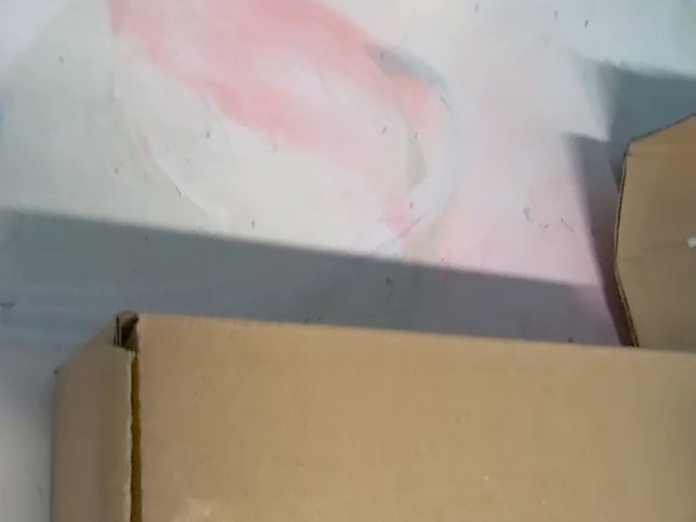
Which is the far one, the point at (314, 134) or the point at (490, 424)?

The point at (314, 134)

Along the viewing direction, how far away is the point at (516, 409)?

Around 23.8 centimetres

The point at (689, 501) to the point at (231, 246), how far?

Around 20.0 centimetres

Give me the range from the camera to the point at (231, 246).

Around 24.6 centimetres

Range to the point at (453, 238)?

Around 32.7 centimetres

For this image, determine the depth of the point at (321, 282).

Around 27.0 centimetres

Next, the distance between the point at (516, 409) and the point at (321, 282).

Around 8.3 centimetres

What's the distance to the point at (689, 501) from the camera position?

Around 28.9 centimetres

